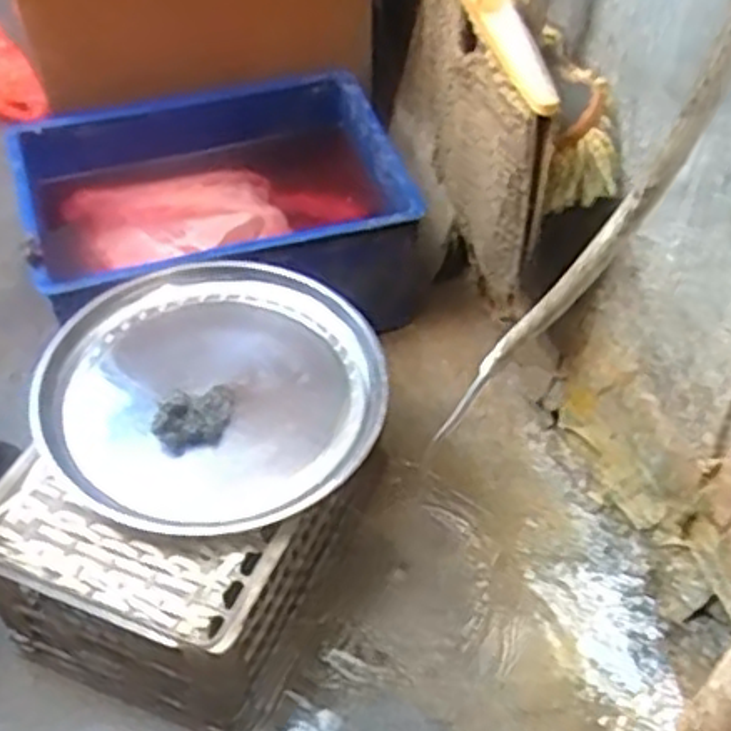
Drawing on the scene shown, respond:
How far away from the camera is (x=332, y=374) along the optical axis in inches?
44.93

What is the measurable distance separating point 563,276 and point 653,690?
0.681 meters

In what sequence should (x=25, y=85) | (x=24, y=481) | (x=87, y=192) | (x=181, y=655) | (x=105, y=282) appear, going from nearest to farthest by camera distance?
(x=181, y=655) < (x=24, y=481) < (x=105, y=282) < (x=87, y=192) < (x=25, y=85)

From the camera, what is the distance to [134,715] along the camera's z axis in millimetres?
1096

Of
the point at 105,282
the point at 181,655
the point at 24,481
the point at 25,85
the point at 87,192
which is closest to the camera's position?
the point at 181,655

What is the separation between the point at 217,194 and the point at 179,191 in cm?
5.9

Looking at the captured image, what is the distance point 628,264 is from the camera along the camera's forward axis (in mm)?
1053

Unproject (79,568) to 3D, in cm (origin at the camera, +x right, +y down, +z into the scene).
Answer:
(-29.0, 20.7, 97.7)

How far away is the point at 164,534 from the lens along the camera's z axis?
99.5 centimetres

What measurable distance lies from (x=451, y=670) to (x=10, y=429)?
67.0 cm

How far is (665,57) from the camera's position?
897 mm

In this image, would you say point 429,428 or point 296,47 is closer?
point 429,428

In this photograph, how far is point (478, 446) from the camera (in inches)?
51.95

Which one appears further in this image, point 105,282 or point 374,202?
point 374,202

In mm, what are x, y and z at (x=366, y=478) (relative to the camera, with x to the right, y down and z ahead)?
(1, 155, 1300)

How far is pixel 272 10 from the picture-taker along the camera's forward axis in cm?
143.1

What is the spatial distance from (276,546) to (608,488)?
460 mm

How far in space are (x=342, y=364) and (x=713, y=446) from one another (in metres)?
0.435

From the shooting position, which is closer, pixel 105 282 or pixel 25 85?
pixel 105 282

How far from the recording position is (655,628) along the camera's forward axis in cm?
111.1

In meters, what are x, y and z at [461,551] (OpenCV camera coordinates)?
(0.126, 0.244, 1.227)

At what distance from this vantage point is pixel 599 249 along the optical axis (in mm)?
565

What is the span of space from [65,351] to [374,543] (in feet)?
1.472
